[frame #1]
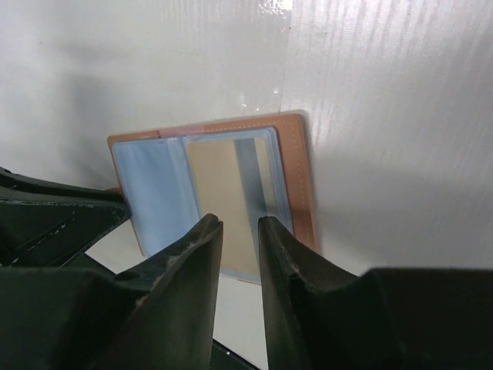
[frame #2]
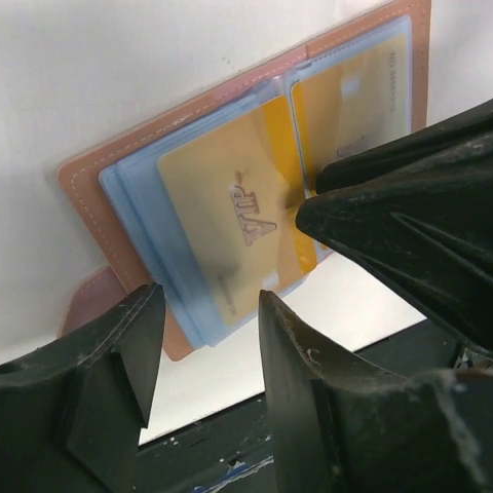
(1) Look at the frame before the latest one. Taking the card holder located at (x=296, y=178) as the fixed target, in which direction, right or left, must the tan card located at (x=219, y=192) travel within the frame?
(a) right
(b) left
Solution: a
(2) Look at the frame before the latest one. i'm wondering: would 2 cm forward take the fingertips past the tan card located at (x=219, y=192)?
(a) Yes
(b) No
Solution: b
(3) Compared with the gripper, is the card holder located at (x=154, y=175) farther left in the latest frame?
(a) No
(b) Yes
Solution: b
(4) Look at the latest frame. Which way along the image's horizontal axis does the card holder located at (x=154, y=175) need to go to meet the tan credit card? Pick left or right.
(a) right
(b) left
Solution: a
